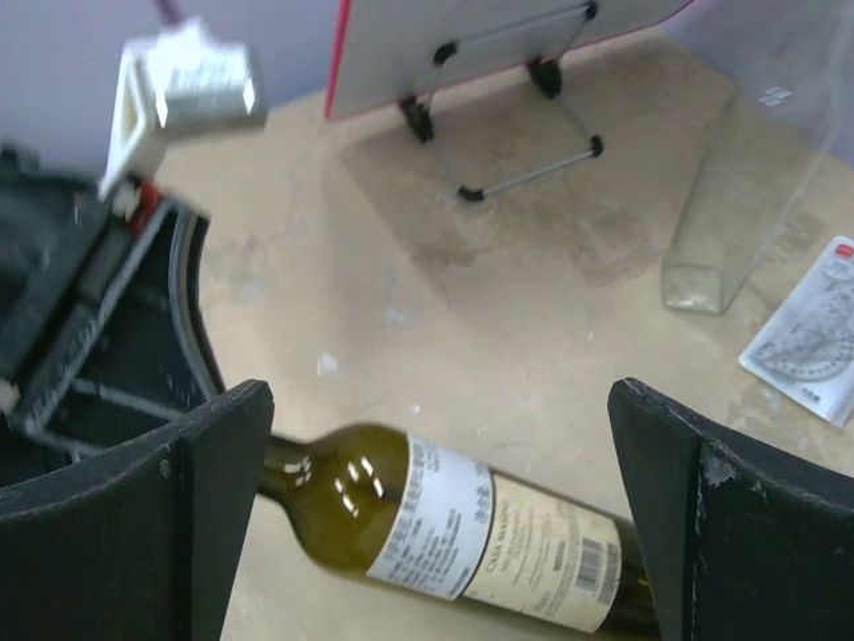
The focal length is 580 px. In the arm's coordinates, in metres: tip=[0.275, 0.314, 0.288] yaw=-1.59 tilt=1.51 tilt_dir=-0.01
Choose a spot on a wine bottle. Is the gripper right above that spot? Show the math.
Wine bottle: pixel (412, 520)
Spot straight below the gripper: (472, 539)
Gap right in the picture ≈ -0.025 m
Gap up in the picture ≈ 0.006 m
Picture right, in the arm's axes = (cos(yaw), sin(yaw)) = (cos(-1.59), sin(-1.59)) = (-0.019, -1.000)
Picture up, in the arm's axes = (-sin(yaw), cos(yaw)) = (1.000, -0.019)
Move = gap right * picture right + gap up * picture up = -0.025 * (-0.019, -1.000) + 0.006 * (1.000, -0.019) = (0.006, 0.025) m
Target = tip + move = (0.275, 0.314) + (0.006, 0.025) = (0.281, 0.339) m
Length of the move = sqrt(0.006^2 + 0.025^2) = 0.026 m
Lined up (within 0.02 m)? 0.026 >= 0.02, so no
